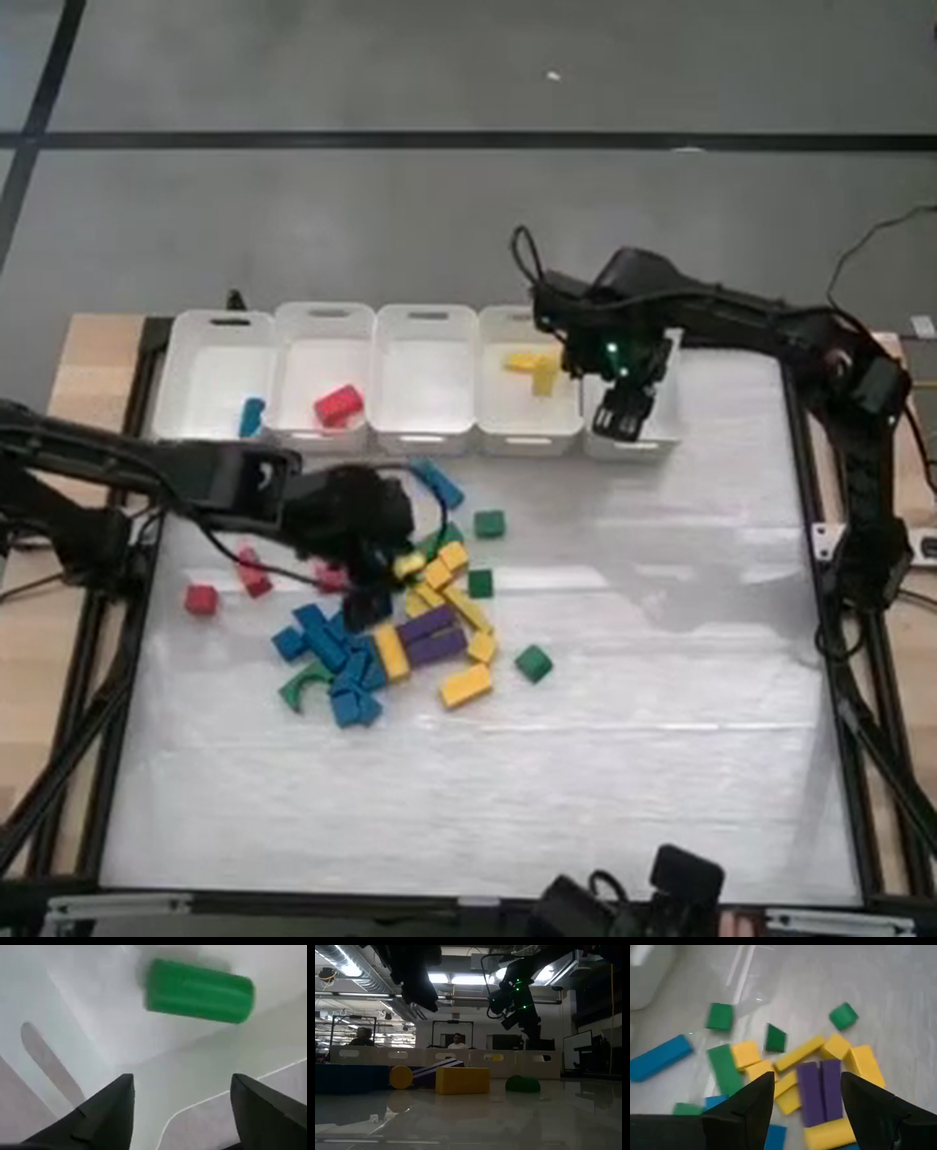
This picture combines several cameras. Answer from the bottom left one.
Suppose you drive the end effector forward by 30 mm. Would you still come up short of the single green block at (x=199, y=990)? Return a boolean. True
For pointing straight at the single green block at (x=199, y=990), is the needed shift up or down in the camera frame? Up.
Give the lateral move that would center the gripper on the single green block at (x=199, y=990). Give it in mm. A rough figure will do. 16 mm to the right.
